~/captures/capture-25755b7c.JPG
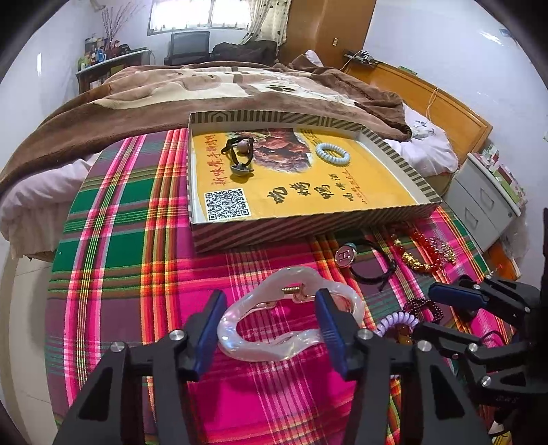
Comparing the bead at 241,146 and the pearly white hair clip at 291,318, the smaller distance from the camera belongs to the pearly white hair clip.
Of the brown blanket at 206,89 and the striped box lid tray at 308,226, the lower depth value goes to the striped box lid tray.
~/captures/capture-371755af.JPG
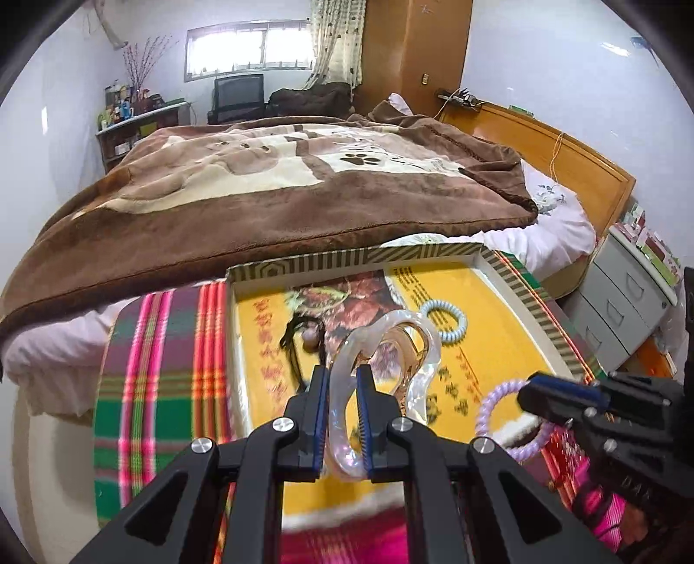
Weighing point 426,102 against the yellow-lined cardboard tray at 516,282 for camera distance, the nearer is the yellow-lined cardboard tray at 516,282.
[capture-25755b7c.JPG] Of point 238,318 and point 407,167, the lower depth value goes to point 238,318.
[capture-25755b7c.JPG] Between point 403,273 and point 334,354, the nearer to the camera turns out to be point 334,354.
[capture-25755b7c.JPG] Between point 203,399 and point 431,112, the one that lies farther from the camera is point 431,112.
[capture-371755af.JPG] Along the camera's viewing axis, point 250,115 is 169 cm out.
